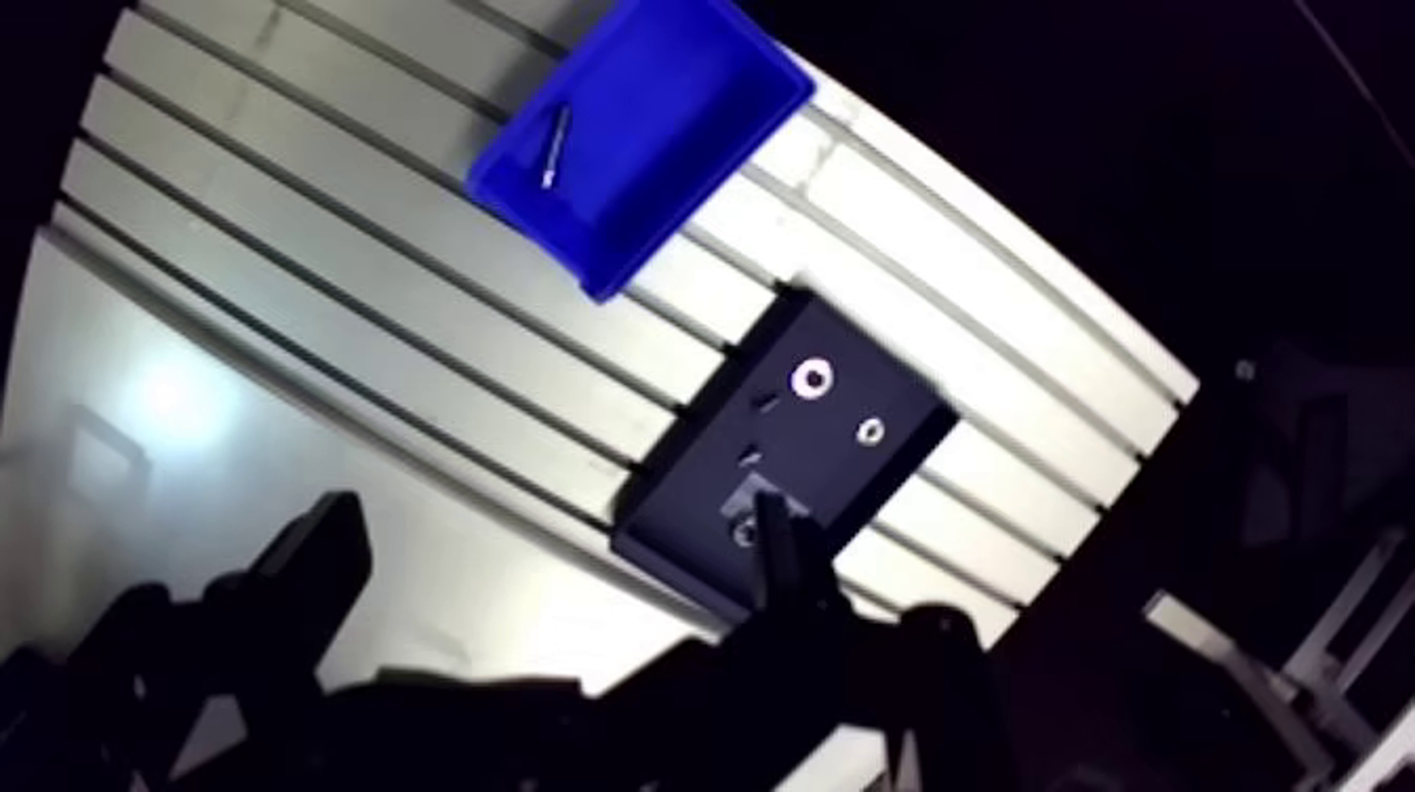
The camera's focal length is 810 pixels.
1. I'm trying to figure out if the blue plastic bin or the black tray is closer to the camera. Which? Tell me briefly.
The blue plastic bin, I think.
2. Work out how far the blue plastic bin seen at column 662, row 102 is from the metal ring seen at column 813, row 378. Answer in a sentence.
The distance is about 7.6 inches.
